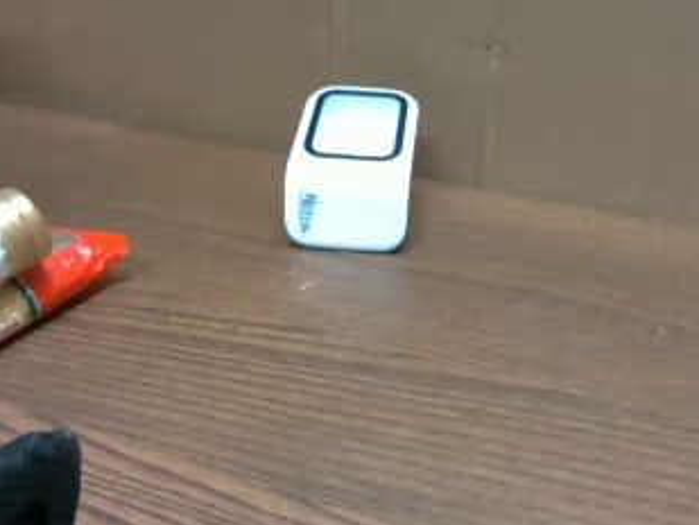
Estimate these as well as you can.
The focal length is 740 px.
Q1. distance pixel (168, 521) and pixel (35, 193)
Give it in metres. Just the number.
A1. 0.388

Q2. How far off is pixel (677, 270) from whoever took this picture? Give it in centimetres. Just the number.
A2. 52.0

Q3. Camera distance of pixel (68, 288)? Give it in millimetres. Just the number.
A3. 466

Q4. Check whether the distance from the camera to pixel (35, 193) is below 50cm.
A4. nope

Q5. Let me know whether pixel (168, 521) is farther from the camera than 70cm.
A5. nope

